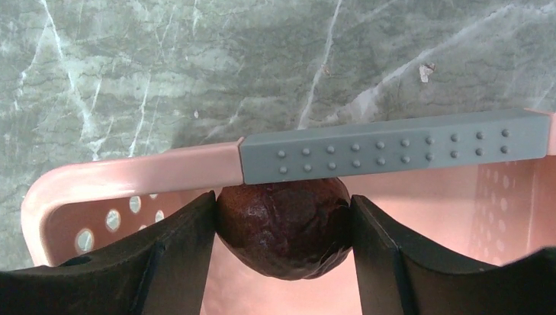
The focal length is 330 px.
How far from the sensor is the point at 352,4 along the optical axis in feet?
0.496

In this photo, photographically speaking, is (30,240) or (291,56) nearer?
(30,240)

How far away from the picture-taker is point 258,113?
167mm

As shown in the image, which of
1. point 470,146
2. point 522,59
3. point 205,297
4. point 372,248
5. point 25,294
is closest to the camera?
point 25,294

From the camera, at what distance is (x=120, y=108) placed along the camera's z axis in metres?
0.171

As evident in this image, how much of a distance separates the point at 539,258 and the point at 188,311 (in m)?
0.101

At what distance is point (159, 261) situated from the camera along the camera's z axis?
0.087m

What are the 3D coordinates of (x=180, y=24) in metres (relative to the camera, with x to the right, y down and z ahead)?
(-0.046, -0.063, 0.158)

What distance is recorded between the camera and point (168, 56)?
163 millimetres

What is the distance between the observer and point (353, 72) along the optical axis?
15.9 centimetres

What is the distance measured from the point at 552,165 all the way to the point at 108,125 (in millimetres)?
223

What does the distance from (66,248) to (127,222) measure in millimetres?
28

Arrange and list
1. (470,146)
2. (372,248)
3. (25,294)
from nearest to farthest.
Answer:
1. (25,294)
2. (470,146)
3. (372,248)

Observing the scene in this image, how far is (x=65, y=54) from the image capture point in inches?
6.52

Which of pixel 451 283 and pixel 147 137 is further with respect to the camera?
pixel 147 137

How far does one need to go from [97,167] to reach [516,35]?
18.2 cm

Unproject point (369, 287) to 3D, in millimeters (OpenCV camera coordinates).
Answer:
(30, 43, 107)

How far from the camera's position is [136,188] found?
9.0 cm

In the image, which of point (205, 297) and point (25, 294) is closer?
point (25, 294)

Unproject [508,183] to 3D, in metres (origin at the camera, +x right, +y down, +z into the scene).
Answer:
(0.122, 0.014, 0.166)

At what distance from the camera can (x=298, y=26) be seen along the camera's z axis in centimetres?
15.5

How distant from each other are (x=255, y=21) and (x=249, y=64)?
2.0cm

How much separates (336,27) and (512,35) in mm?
84
